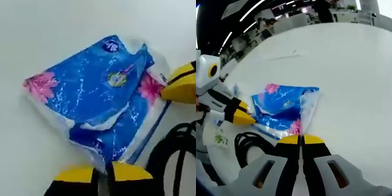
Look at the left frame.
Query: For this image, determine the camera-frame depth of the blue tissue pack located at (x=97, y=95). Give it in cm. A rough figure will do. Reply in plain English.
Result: The distance between the lens and the blue tissue pack located at (x=97, y=95) is 14 cm.
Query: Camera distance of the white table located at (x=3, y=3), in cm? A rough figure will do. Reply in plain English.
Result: The white table located at (x=3, y=3) is at a depth of 17 cm.
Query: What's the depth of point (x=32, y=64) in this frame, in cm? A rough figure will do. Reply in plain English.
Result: Seen from the camera, point (x=32, y=64) lies at a depth of 15 cm.
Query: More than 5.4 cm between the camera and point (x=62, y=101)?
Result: Yes.
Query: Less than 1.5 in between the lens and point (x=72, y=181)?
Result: No.
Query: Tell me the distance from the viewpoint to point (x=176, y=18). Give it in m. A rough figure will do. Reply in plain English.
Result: The camera is separated from point (x=176, y=18) by 0.31 m.
